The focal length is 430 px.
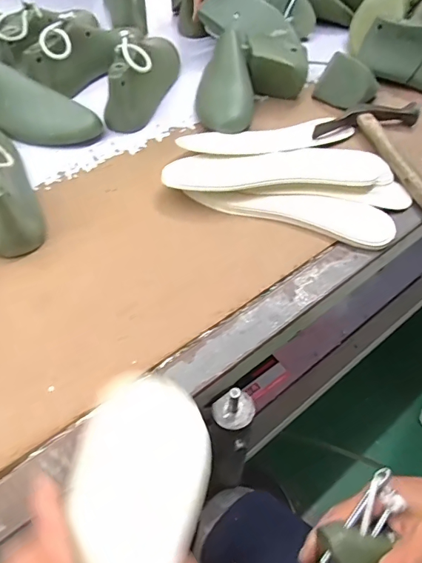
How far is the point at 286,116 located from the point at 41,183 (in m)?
0.36

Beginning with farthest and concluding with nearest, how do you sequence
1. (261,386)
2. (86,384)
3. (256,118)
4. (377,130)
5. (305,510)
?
(305,510) → (261,386) → (256,118) → (377,130) → (86,384)

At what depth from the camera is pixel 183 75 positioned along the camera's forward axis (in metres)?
0.69

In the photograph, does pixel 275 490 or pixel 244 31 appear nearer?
pixel 244 31

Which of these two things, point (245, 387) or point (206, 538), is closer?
point (206, 538)

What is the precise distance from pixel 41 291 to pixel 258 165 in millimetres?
290

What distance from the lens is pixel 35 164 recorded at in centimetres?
54.1

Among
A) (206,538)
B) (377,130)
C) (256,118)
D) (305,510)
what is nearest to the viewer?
(206,538)

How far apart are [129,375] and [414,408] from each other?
97.8 cm

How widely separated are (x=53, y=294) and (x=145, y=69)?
0.32 meters

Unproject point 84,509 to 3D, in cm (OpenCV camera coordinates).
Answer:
(-6.6, 11.8, 22.1)

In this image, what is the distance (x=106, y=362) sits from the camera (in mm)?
379

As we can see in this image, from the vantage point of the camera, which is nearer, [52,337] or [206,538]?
[52,337]

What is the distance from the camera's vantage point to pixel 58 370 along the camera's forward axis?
1.226 feet

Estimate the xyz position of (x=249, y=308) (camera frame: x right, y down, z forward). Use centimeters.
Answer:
(3.7, 2.6, 41.7)

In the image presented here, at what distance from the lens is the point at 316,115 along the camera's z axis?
0.63 meters

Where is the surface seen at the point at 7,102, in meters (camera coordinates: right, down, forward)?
(-0.263, -0.231, 0.552)

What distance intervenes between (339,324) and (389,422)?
43.0 centimetres

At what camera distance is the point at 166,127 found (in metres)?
0.60

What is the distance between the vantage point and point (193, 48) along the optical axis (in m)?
0.76

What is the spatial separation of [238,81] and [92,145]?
223 millimetres

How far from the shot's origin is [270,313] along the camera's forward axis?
411mm

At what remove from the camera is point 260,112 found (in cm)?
63.5
